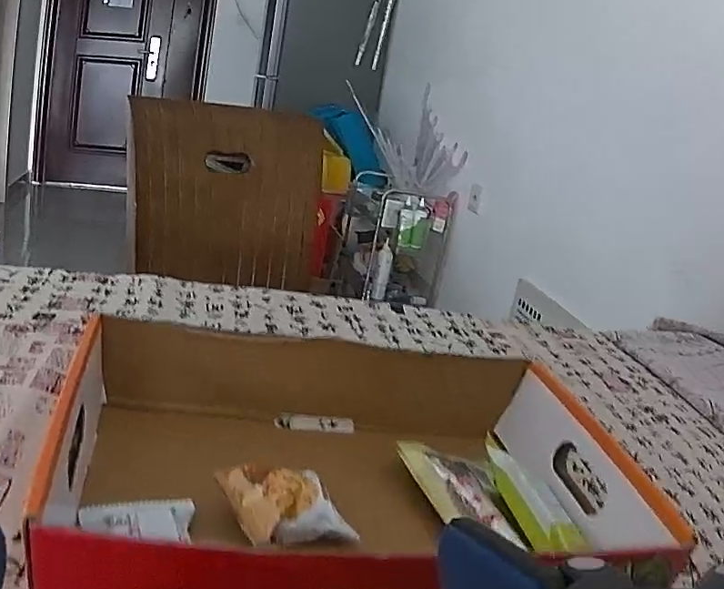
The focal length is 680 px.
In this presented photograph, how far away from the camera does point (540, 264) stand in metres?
1.738

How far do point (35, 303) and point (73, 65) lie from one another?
14.348ft

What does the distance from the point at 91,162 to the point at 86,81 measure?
0.593 metres

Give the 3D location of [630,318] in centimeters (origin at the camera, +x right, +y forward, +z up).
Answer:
(57.3, 136.3, -3.9)

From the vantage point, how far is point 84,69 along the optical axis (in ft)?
14.219

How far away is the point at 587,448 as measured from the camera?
430 millimetres

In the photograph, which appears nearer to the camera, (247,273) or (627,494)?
(627,494)

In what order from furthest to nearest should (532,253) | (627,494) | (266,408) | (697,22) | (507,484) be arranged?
(532,253) → (697,22) → (266,408) → (507,484) → (627,494)

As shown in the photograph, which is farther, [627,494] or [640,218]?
[640,218]

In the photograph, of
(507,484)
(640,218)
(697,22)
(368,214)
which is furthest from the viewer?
(368,214)

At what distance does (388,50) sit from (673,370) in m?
2.657

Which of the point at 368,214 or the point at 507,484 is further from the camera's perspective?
the point at 368,214

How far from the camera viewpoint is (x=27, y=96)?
399.6 centimetres

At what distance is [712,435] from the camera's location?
0.649 metres

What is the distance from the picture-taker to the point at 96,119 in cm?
445.1

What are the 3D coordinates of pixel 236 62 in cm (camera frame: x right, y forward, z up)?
(-83.3, 460.5, 166.4)

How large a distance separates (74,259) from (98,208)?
41.66 inches

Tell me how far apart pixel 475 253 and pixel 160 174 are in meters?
1.176

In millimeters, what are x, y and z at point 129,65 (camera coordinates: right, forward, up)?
(-1571, 4424, 1654)

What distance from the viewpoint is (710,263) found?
3.764ft

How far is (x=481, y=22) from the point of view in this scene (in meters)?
2.164

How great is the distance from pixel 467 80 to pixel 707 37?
118.5 centimetres

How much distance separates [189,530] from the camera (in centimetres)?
35.2
